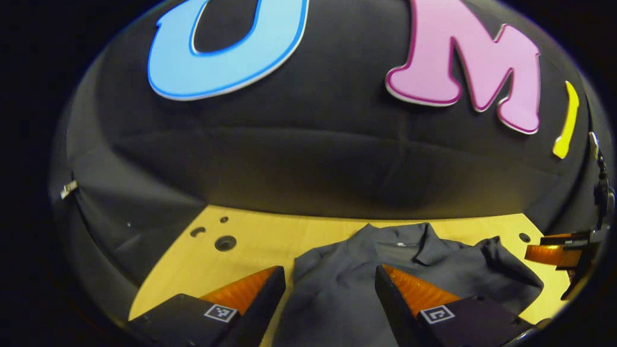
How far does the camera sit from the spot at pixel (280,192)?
37.8 cm

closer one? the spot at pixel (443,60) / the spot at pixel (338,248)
the spot at pixel (443,60)

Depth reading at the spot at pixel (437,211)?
34.9 cm

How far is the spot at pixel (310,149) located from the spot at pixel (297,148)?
2.1 cm

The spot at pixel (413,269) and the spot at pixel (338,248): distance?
15.1 cm

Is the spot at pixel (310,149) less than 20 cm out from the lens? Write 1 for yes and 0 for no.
0

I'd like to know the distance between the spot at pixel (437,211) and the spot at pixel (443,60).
35.5 cm

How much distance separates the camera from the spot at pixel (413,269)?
26.5 cm

